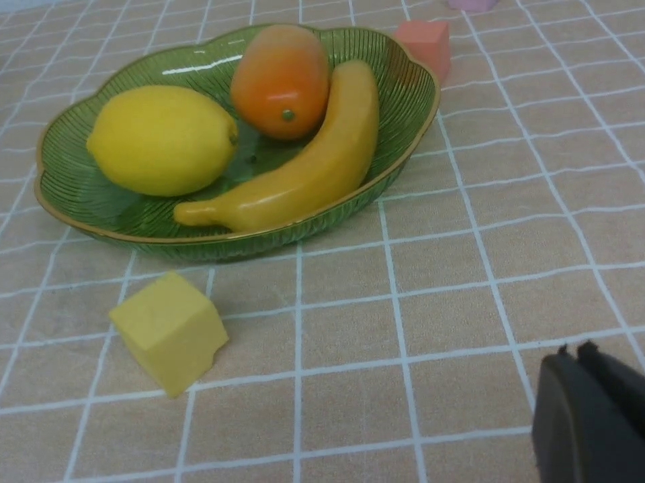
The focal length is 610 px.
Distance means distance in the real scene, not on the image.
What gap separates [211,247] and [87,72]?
341 millimetres

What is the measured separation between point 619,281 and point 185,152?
0.771ft

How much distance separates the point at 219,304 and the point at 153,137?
0.338 ft

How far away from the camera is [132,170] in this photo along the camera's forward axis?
13.78 inches

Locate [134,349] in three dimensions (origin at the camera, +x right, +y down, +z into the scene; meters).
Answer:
(-0.081, 0.047, 0.264)

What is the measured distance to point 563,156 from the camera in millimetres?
359

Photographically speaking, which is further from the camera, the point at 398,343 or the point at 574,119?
the point at 574,119

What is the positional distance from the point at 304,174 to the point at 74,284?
0.14 m

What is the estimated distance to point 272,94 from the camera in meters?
0.37

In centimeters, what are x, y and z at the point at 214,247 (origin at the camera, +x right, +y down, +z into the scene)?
(-5.4, 0.3, 30.5)

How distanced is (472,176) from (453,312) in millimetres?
108

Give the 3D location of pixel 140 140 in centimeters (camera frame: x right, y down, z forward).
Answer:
(-10.1, -5.6, 34.3)

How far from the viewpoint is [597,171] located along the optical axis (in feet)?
1.13

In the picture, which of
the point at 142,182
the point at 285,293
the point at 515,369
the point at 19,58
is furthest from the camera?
the point at 19,58

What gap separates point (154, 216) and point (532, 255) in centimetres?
22.0

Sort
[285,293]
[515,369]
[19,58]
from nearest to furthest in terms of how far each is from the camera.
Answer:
[515,369]
[285,293]
[19,58]

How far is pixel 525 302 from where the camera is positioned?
28.1 centimetres

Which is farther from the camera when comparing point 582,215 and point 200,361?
point 582,215

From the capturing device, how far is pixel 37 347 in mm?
312

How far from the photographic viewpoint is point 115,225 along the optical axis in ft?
1.20

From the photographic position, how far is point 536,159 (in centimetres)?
36.2

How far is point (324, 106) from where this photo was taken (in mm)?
383

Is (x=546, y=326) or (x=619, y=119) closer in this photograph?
(x=546, y=326)
